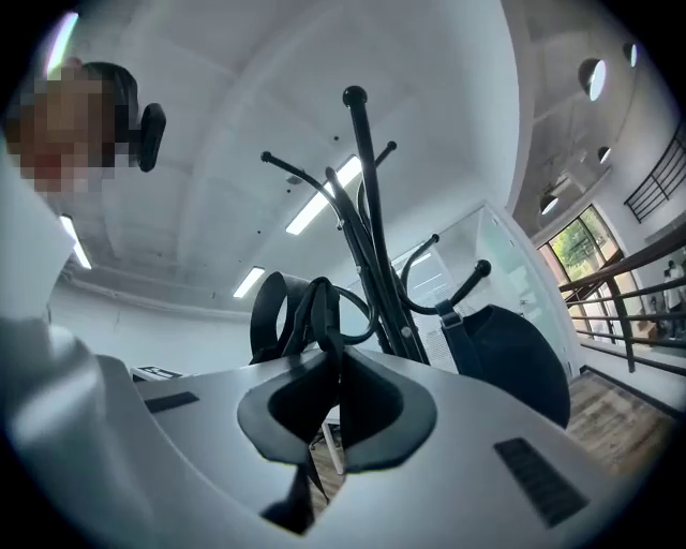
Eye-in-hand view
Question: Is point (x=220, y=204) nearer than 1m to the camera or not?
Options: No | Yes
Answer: No

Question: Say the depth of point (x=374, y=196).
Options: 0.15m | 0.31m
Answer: 0.15m

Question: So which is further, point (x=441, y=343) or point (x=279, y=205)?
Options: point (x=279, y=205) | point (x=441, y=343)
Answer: point (x=279, y=205)

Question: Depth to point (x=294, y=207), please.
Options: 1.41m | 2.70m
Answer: 2.70m

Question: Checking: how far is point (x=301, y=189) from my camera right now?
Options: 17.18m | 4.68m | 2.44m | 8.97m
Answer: 2.44m

